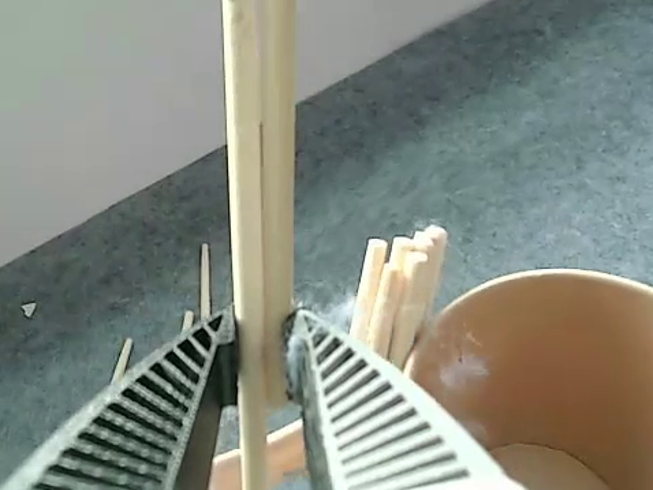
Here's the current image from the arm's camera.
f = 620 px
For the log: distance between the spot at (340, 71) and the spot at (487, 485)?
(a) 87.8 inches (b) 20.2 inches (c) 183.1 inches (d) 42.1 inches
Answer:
(b) 20.2 inches
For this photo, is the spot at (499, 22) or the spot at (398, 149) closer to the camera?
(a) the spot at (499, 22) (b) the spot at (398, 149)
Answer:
(b) the spot at (398, 149)
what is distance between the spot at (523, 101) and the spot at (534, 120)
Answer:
1.0 inches
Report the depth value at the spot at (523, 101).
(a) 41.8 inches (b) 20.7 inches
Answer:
(b) 20.7 inches
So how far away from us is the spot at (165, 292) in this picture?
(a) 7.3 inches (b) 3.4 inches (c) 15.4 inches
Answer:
(c) 15.4 inches
